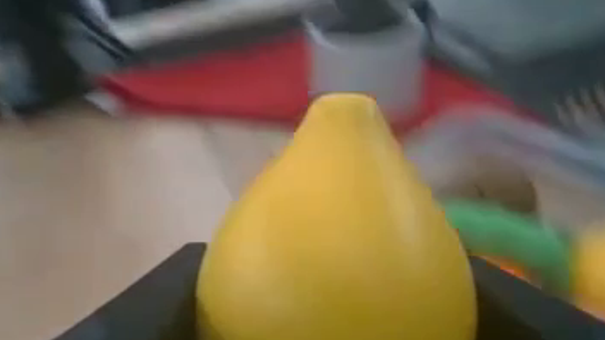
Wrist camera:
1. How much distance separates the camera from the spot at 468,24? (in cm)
275 cm
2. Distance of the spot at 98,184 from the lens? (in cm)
46 cm
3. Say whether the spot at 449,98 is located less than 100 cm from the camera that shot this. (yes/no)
yes
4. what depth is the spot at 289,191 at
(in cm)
8 cm
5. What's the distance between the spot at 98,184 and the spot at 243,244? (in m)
0.42 m
